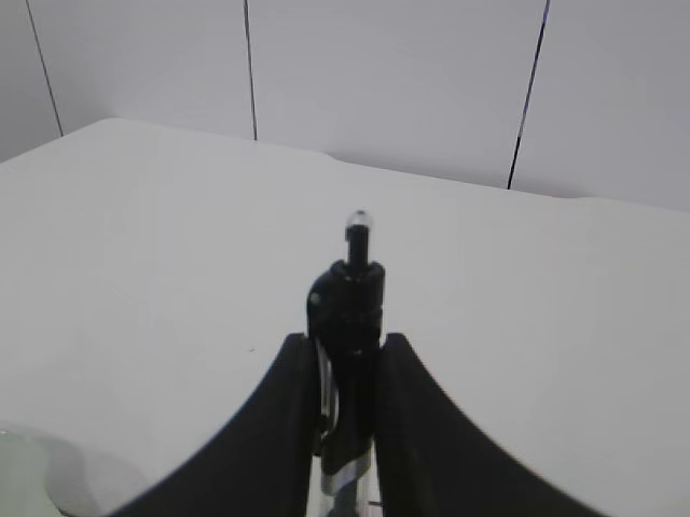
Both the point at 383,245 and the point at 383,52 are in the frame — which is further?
the point at 383,52

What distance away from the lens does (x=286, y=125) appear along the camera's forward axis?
814 millimetres

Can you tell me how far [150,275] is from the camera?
1.785ft

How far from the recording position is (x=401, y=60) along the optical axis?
0.695 metres

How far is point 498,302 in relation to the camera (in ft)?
1.679

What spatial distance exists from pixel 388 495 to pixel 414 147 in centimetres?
68.3

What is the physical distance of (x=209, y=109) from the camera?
85.6cm

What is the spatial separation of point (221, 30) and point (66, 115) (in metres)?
0.416

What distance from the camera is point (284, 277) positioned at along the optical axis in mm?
543

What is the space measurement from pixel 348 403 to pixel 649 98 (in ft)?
2.099

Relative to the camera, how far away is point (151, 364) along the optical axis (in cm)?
43.8

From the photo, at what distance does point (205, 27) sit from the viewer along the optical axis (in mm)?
785

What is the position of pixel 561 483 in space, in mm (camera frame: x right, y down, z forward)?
(141, 162, 352)

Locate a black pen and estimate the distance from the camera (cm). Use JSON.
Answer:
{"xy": [350, 324], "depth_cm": 10.3}

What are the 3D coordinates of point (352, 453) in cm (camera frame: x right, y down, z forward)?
(0.1, 4.5, 11.1)

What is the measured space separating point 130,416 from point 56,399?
6.4cm

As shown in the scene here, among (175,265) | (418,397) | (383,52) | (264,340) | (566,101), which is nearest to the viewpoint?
(418,397)
